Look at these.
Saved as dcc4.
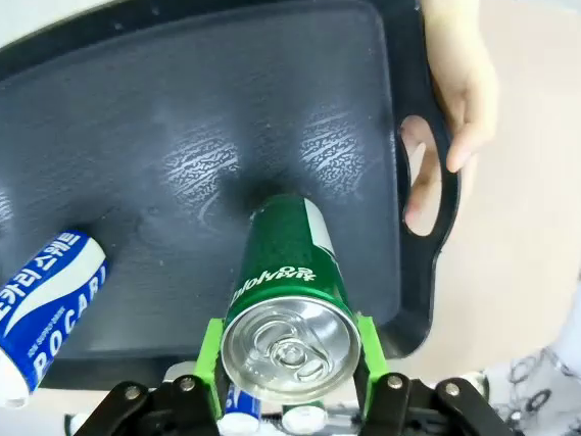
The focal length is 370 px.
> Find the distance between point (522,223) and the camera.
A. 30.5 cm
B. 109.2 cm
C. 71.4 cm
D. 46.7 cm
D
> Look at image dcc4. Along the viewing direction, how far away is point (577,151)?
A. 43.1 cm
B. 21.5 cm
A
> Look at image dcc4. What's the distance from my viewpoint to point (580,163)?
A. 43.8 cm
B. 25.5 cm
A
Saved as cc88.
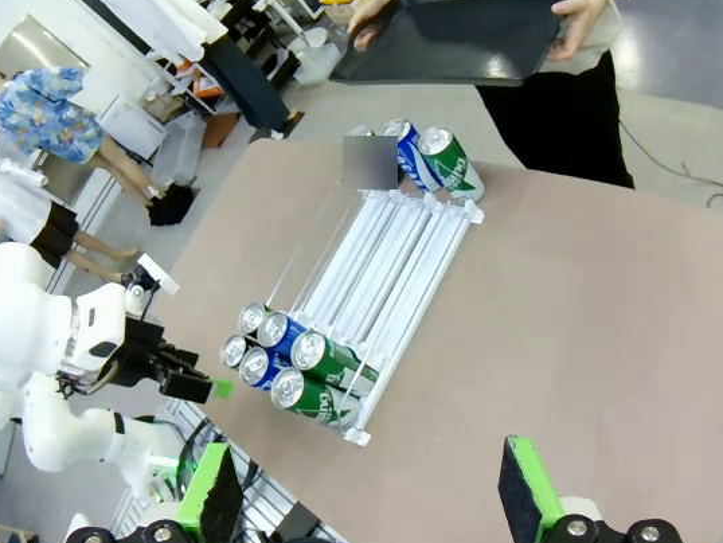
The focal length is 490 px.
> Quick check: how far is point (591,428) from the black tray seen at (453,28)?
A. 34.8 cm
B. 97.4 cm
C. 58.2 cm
C
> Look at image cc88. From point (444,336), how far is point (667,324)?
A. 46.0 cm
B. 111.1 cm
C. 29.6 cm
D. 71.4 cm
C
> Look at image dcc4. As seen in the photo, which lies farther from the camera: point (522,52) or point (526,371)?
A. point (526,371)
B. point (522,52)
A
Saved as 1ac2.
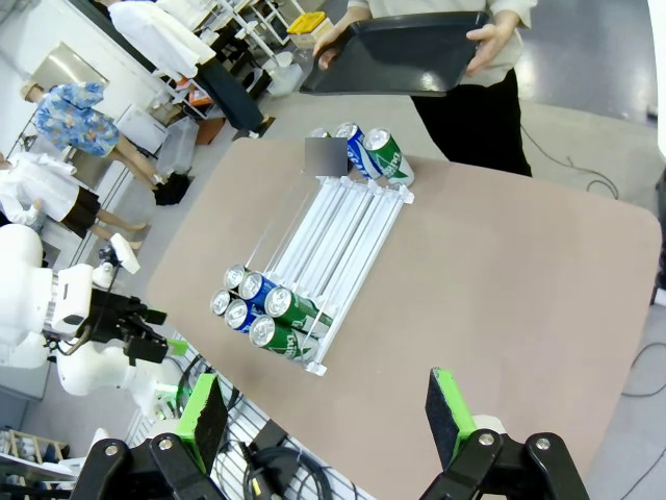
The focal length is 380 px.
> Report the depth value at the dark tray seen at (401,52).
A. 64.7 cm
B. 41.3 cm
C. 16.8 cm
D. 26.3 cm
A
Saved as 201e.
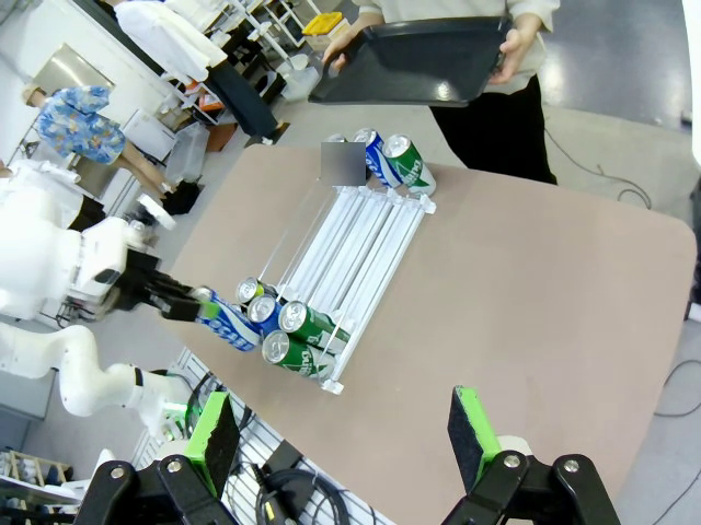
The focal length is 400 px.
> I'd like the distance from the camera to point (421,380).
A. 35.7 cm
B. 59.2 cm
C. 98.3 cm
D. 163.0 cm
B
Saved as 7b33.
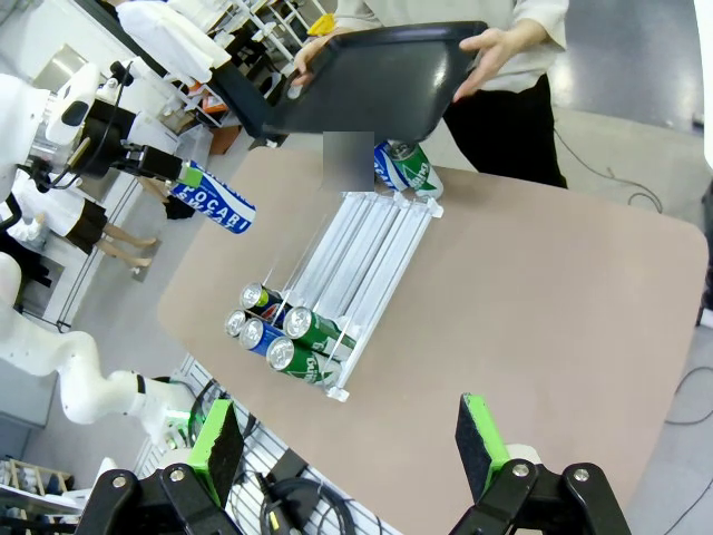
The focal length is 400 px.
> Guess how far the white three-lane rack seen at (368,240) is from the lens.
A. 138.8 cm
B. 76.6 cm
B
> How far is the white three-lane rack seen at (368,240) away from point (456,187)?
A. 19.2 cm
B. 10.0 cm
A
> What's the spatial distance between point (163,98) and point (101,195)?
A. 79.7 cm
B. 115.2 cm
B
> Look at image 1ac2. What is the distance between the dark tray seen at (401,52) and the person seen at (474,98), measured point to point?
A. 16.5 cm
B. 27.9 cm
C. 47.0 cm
B
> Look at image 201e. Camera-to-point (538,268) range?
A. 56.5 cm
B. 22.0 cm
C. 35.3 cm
A
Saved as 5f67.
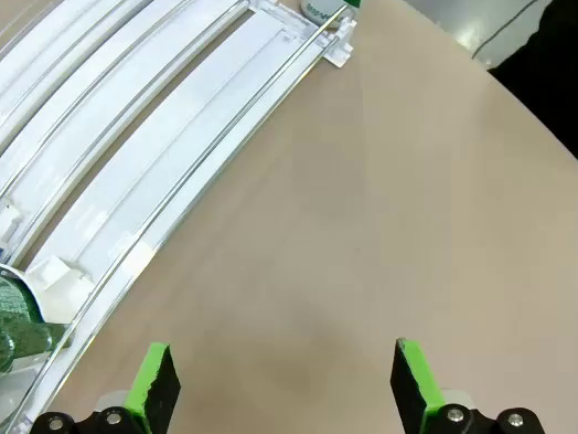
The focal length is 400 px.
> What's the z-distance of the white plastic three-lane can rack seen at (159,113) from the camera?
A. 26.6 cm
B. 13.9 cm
A
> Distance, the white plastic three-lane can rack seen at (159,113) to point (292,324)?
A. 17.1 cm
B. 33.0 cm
A
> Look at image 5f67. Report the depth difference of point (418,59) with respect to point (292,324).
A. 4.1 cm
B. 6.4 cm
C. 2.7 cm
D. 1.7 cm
B
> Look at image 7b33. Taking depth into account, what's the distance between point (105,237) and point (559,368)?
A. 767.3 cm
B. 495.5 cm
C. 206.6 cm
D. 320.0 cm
D
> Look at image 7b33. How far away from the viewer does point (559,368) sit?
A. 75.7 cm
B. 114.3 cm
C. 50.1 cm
C
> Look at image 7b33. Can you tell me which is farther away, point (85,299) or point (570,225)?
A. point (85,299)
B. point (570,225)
A
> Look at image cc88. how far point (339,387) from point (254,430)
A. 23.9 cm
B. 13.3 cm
A
